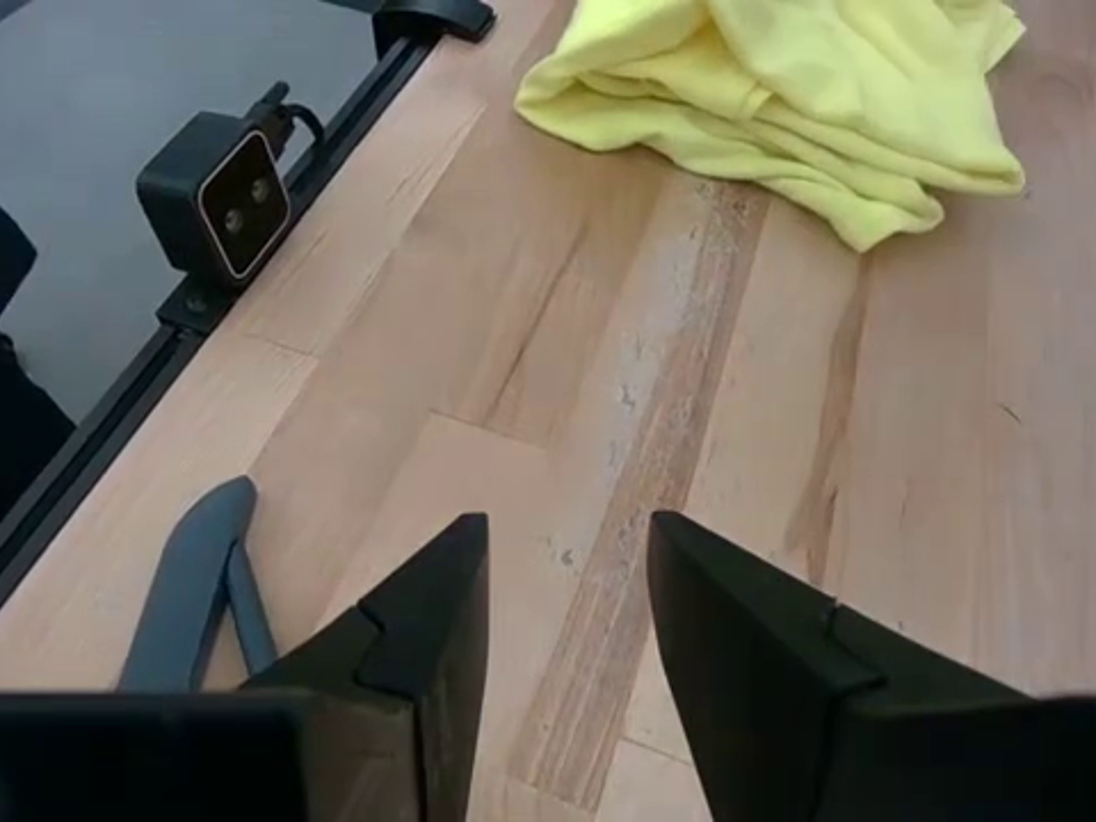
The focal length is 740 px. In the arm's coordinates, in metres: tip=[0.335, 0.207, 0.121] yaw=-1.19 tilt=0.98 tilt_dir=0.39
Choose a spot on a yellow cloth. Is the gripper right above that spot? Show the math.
Yellow cloth: pixel (791, 92)
Spot straight below the gripper: (538, 734)
Offset right in the image: about 0.116 m
Offset up in the image: about 0.251 m
Image right, in the arm's axes = (cos(yaw), sin(yaw)) = (cos(-1.19), sin(-1.19)) = (0.372, -0.928)
Image up, in the arm's axes = (-sin(yaw), cos(yaw)) = (0.928, 0.372)
Move = offset right * image right + offset up * image up = 0.116 * (0.372, -0.928) + 0.251 * (0.928, 0.372) = (0.276, -0.014) m
Goal = tip + move = (0.335, 0.207) + (0.276, -0.014) = (0.611, 0.193) m
Length of the move = sqrt(0.276^2 + (-0.014)^2) = 0.276 m
Lined up (within 0.02 m)? 0.276 >= 0.02, so no
